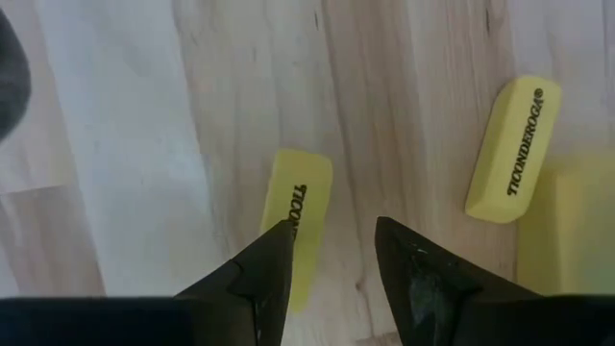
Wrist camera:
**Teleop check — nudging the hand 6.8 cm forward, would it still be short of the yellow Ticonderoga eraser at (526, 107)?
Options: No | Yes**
No

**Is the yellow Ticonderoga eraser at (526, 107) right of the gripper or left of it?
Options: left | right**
right

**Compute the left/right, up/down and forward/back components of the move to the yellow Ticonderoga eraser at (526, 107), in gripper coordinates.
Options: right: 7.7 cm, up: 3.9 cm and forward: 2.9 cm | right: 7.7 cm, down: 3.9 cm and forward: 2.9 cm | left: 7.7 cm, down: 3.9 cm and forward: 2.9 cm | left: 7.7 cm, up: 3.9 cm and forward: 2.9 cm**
right: 7.7 cm, up: 3.9 cm and forward: 2.9 cm

